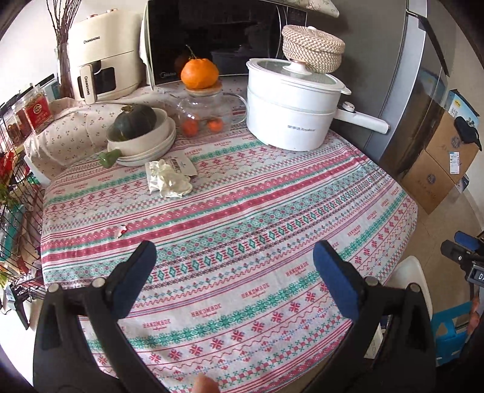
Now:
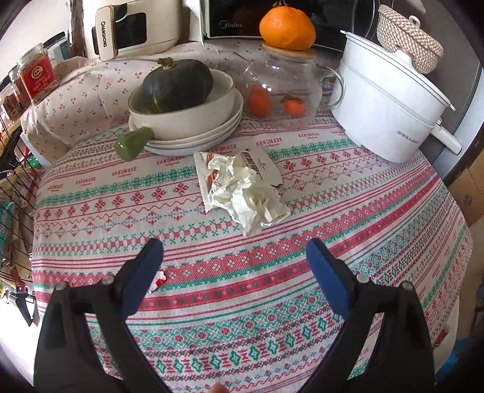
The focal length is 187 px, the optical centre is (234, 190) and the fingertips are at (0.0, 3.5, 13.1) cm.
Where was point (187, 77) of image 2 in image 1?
[138, 117]
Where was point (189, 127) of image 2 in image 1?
[140, 147]
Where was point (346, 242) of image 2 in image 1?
[240, 206]
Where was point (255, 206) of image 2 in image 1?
[167, 185]
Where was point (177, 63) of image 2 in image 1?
[133, 108]
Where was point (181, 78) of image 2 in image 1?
[135, 118]
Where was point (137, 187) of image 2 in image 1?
[113, 185]
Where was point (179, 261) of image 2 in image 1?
[134, 220]
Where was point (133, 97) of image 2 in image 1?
[109, 131]
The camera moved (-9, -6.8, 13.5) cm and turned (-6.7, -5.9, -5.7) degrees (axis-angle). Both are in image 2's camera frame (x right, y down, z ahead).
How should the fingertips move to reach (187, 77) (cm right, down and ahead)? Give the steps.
In image 1: (138, 117)
Lens distortion: too large to triangulate
Depth ≈ 19.3 cm
Right of the camera ≈ -5.7 cm
Down from the camera ≈ -13.8 cm
Offset = (right, down, depth) - fingertips = (-5.7, -13.8, 19.3) - (0.0, 3.5, 13.1) = (-5.7, -17.3, 6.2) cm
Is that point where the fingertips would close? no
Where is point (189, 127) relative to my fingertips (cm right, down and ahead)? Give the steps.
In image 1: (140, 147)
Lens distortion: too large to triangulate
Depth ≈ 19.7 cm
Right of the camera ≈ -5.0 cm
Down from the camera ≈ -7.0 cm
Offset = (right, down, depth) - fingertips = (-5.0, -7.0, 19.7) - (0.0, 3.5, 13.1) = (-5.0, -10.5, 6.6) cm
Is that point where the fingertips would close? no
